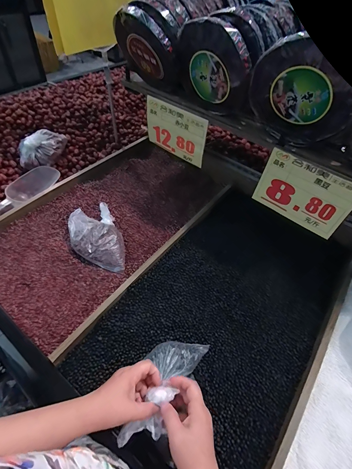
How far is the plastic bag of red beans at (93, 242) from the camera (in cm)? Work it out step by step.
Endpoints: (103, 202), (103, 269)
True span ≈ 18.4 cm
Apparent span = 269 - 202 = 67 px
Focal length ≈ 260 px
Depth = focal length * true span / apparent span = 260 * 18.4 / 67 = 71.4 cm
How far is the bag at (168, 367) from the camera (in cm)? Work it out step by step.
Endpoints: (176, 341), (122, 447)
True span ≈ 20.6 cm
Apparent span = sqrt((176 - 122)^2 + (447 - 341)^2) = 119 px
Depth = focal length * true span / apparent span = 260 * 20.6 / 119 = 45.0 cm
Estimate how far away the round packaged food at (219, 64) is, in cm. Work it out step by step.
Endpoints: (214, 17), (214, 112)
True span ≈ 21.7 cm
Apparent span = 112 - 17 = 95 px
Depth = focal length * true span / apparent span = 260 * 21.7 / 95 = 59.4 cm
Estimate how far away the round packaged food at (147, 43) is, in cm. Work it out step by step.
Endpoints: (121, 8), (173, 90)
True span ≈ 24.4 cm
Apparent span = sqrt((173 - 121)^2 + (90 - 8)^2) = 97 px
Depth = focal length * true span / apparent span = 260 * 24.4 / 97 = 65.4 cm
